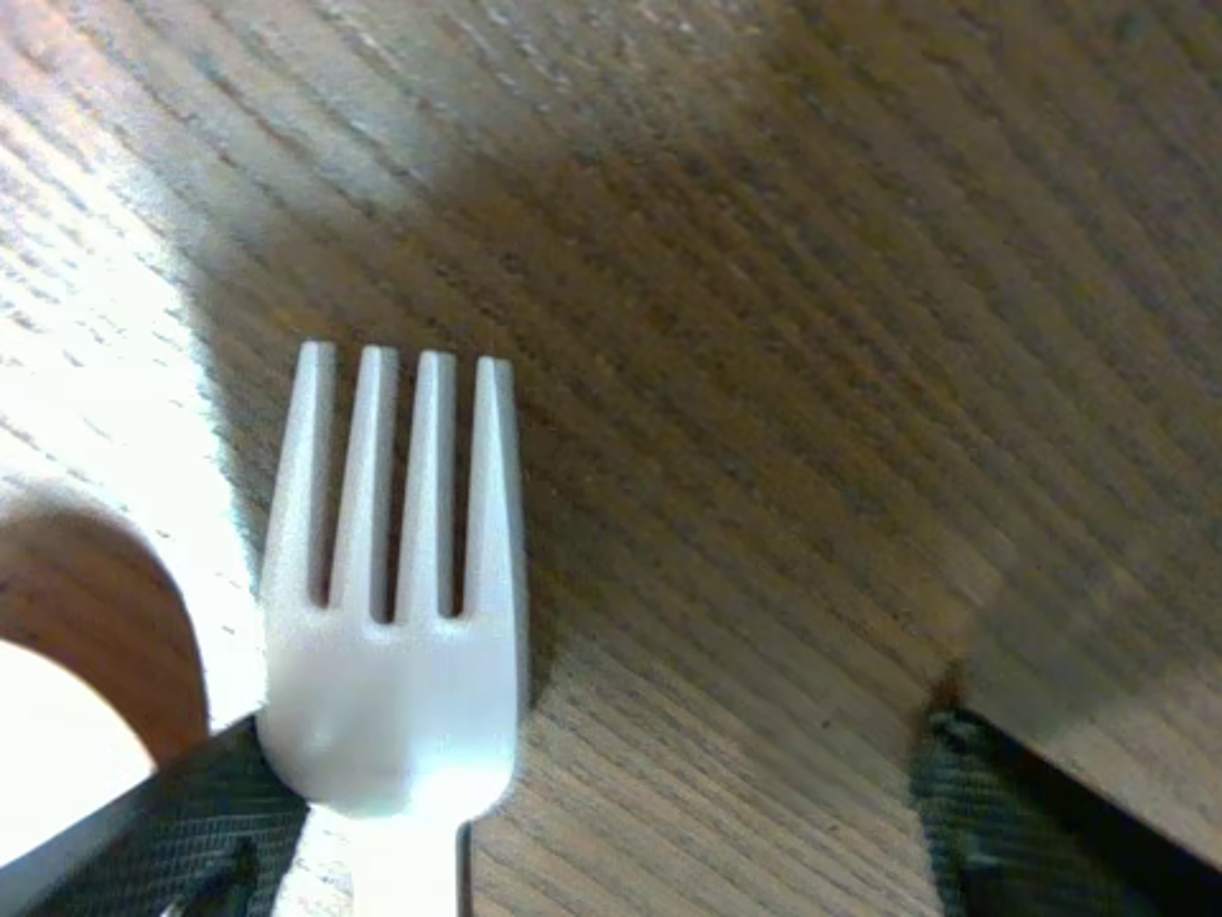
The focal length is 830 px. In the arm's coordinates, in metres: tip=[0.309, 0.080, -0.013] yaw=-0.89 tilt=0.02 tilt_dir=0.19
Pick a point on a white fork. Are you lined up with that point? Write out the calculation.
White fork: at (388, 717)
Going straight down, the gripper lands at: (595, 746)
Gap right in the image ≈ -0.019 m
Gap up in the image ≈ 0.016 m
Image right, in the arm's axes = (cos(yaw), sin(yaw)) = (cos(-0.89), sin(-0.89)) = (0.629, -0.777)
Image up, in the arm's axes = (-sin(yaw), cos(yaw)) = (0.777, 0.629)
Move = gap right × image right + gap up × image up = -0.019 × (0.629, -0.777) + 0.016 × (0.777, 0.629) = (0.000, 0.025) m
Target = tip + move = (0.309, 0.080) + (0.000, 0.025) = (0.309, 0.105) m
Length of the move = √(0.000² + 0.025²) = 0.025 m
Lined up (within 0.02 m)? 0.025 ≥ 0.02, so no
